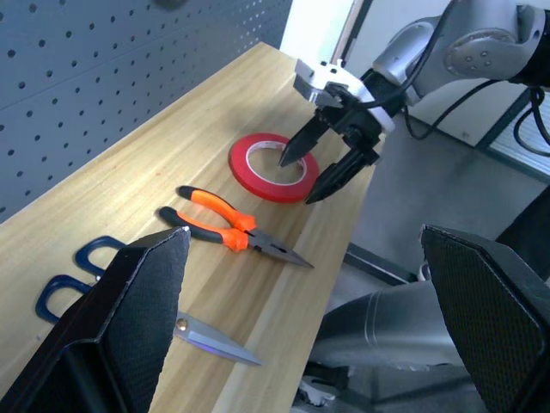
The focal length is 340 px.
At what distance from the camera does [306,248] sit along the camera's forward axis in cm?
34.7

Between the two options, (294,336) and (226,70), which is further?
(226,70)

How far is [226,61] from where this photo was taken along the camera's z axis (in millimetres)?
544

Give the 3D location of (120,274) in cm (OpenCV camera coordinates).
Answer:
(-3.2, 1.4, 6.9)

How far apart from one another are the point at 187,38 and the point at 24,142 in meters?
0.246

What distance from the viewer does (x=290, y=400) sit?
0.836ft

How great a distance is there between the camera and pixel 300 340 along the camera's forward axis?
28.5 centimetres

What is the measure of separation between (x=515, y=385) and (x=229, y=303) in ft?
0.810

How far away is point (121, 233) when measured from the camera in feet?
1.006

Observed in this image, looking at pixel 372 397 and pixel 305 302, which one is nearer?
pixel 305 302

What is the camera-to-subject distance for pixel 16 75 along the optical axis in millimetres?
242

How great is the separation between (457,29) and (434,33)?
0.018 m

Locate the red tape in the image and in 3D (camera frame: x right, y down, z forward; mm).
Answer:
[268,166], at (-7, -51, 414)

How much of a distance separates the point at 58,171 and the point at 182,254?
28.7 centimetres

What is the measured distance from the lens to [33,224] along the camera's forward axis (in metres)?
0.292

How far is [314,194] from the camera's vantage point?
35.4cm

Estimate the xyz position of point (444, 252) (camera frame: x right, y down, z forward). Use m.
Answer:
(0.046, 0.012, 0.091)

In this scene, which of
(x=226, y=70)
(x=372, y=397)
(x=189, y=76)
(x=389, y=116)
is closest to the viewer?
(x=389, y=116)
